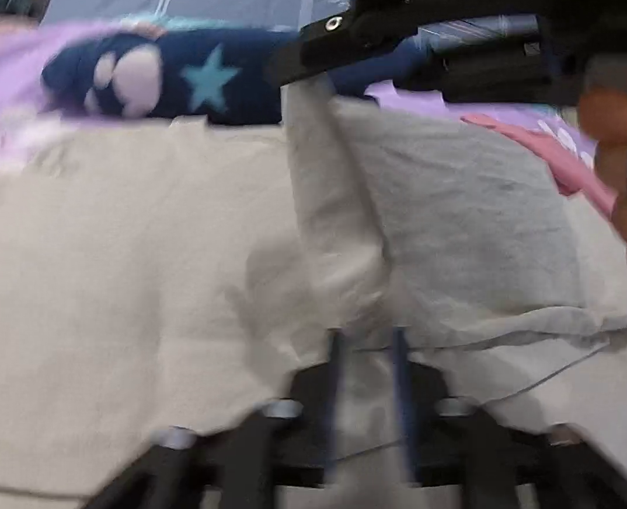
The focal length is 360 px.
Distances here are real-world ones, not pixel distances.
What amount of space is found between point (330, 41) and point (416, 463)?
0.415ft

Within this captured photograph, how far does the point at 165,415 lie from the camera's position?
112 millimetres

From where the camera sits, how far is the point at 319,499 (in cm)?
10.4

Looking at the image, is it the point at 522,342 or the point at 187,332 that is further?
the point at 522,342

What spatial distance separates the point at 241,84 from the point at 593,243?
34.9 centimetres

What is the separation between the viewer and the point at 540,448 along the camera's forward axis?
0.201ft

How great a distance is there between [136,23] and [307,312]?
607mm

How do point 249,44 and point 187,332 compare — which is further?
point 249,44

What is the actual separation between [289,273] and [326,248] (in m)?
0.030

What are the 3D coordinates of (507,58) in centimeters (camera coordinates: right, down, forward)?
(7.3, -7.8, 11.0)

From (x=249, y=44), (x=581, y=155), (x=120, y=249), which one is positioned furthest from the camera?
(x=581, y=155)

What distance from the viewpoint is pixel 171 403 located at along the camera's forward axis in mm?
116

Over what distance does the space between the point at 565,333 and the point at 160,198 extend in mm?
257

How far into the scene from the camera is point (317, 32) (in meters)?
0.108

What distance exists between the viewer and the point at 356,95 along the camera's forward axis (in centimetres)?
27.4

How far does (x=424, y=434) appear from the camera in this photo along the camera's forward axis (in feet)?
0.249

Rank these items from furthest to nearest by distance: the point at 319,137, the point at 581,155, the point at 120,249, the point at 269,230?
the point at 581,155
the point at 269,230
the point at 120,249
the point at 319,137

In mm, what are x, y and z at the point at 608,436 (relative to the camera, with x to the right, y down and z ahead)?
(161, 107, 133)

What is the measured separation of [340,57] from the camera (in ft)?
0.367

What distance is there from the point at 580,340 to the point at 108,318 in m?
0.263

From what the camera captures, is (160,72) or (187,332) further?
(160,72)

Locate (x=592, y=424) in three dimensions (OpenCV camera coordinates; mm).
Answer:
(150, 98, 139)

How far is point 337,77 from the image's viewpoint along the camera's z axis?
26.0 cm
